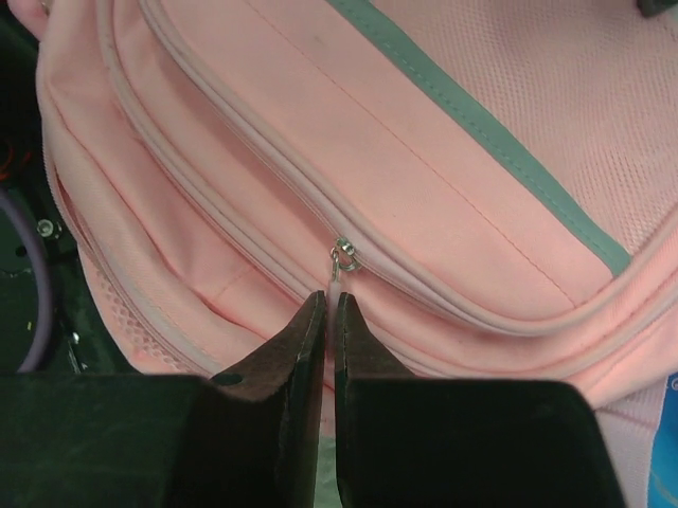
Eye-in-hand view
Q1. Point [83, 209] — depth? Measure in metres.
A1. 0.144 m

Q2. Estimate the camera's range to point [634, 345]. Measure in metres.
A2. 0.160 m

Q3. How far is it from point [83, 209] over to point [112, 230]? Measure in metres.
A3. 0.014 m

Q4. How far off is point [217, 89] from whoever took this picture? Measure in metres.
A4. 0.135 m

